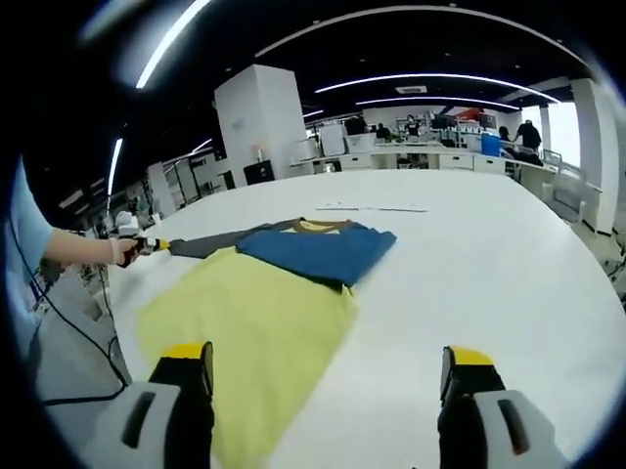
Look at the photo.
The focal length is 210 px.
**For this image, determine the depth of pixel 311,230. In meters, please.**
0.427 meters

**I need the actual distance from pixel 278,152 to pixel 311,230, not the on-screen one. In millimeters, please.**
2483 millimeters

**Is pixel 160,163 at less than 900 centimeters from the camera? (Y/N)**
Y

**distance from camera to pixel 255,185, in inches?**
52.5 inches

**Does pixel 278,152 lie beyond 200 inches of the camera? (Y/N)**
N

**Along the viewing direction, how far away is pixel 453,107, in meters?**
3.975 meters

